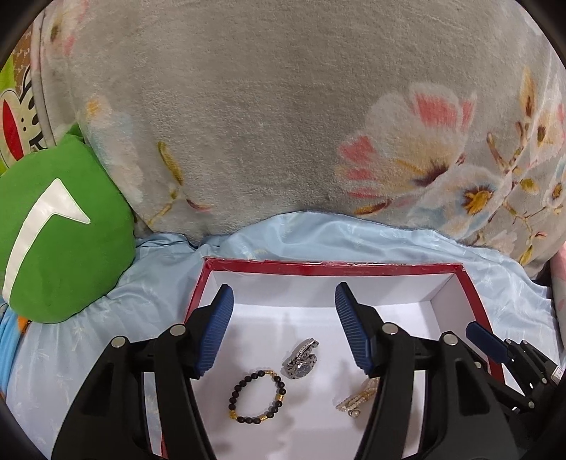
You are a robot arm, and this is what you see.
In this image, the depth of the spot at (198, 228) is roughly 350 mm.
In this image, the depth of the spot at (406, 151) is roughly 222 mm.
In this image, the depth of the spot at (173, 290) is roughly 262 mm.
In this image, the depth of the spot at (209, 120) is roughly 215 mm.
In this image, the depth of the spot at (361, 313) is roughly 88 mm.
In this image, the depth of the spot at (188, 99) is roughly 193 mm.
